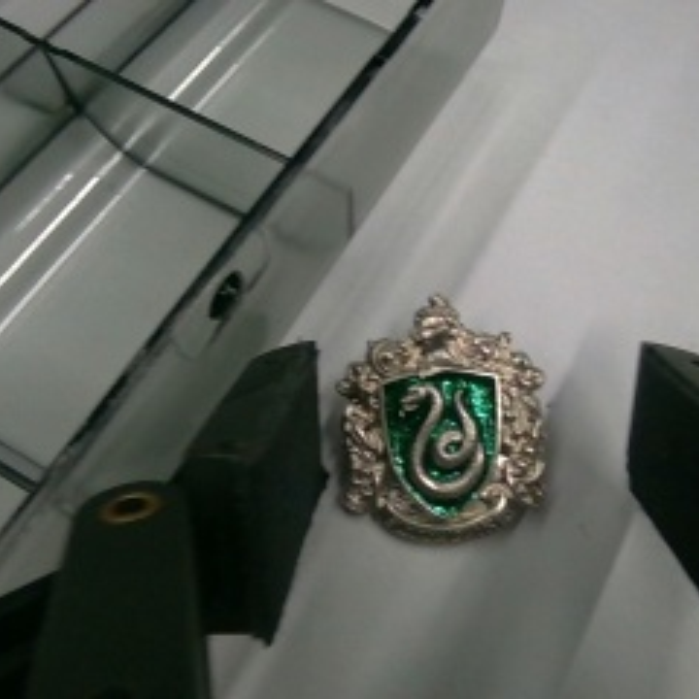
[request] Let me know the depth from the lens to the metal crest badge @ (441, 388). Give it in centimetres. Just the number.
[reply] 10
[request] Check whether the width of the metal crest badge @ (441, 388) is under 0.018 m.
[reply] no
